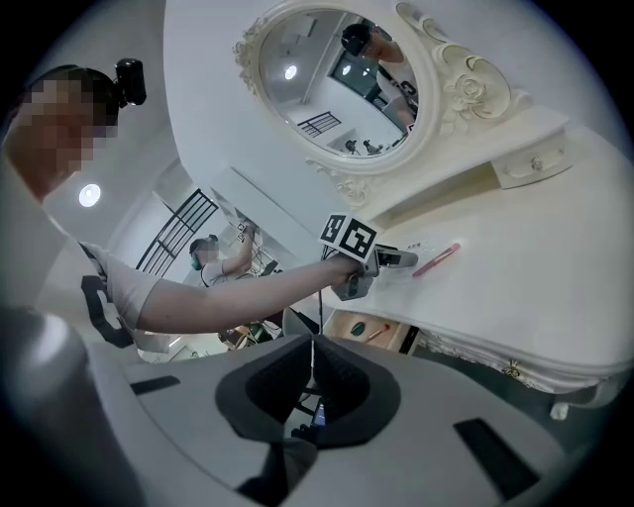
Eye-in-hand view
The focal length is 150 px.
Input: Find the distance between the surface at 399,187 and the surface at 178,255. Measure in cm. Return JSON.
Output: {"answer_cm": 401.5}
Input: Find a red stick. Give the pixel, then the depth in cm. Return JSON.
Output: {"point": [379, 332], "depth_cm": 41.3}
